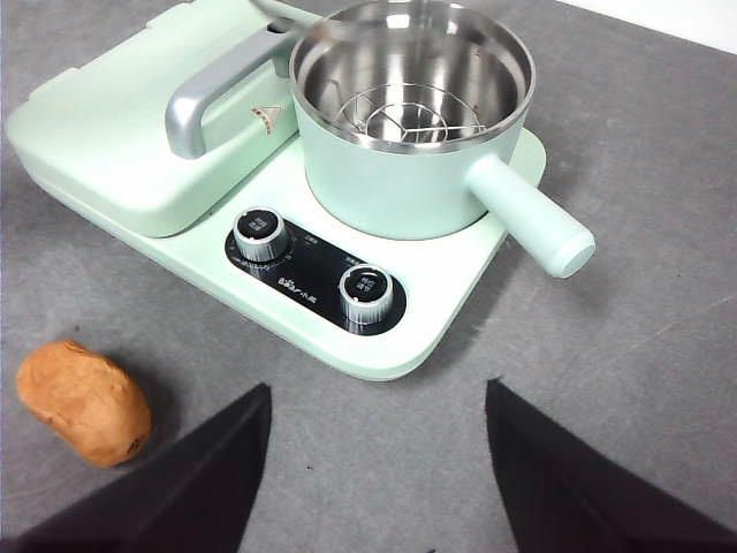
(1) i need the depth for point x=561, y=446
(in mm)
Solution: 90 millimeters
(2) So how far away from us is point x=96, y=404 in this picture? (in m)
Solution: 0.301 meters
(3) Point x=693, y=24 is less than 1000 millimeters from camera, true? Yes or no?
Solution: yes
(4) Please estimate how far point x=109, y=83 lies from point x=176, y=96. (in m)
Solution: 0.101 meters
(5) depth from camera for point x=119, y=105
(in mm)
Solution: 386 millimeters
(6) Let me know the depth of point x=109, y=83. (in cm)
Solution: 40.1 centimeters
